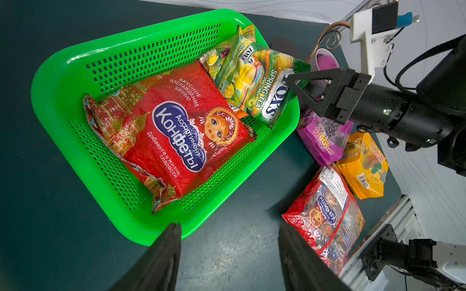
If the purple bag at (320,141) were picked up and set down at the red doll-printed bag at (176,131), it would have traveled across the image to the left.
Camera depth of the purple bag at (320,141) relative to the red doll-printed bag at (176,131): farther.
